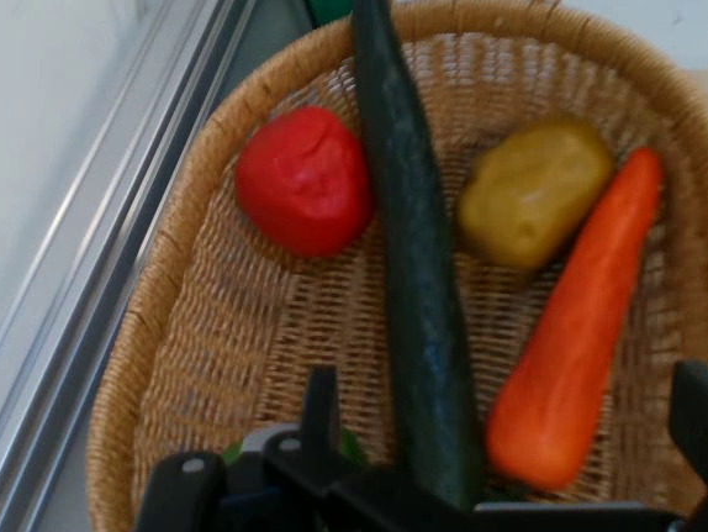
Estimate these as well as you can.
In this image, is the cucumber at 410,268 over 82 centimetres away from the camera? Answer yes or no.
no
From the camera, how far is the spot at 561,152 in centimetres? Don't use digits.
thirty-six centimetres
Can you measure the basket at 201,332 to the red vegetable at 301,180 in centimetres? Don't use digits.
nine centimetres
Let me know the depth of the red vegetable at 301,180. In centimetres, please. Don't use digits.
thirty-seven centimetres
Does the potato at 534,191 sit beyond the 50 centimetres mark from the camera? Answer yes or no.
no
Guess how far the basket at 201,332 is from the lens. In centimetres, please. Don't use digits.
thirty-eight centimetres
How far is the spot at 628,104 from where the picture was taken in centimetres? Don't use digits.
thirty-eight centimetres
